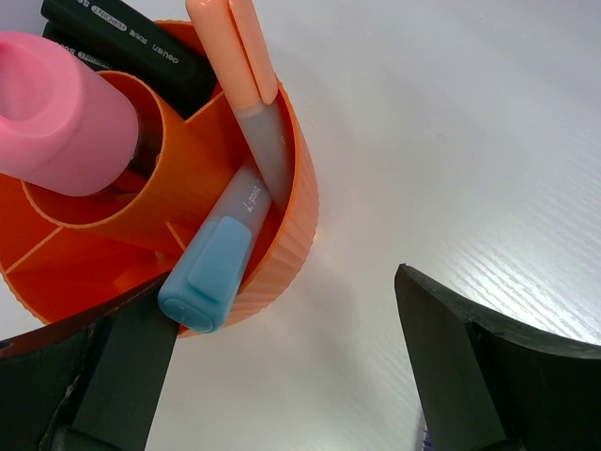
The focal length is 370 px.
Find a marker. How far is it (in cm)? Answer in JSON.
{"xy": [197, 295], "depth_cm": 11.4}
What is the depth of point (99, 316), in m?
0.094
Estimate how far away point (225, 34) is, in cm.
12.5
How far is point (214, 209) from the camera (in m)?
0.148
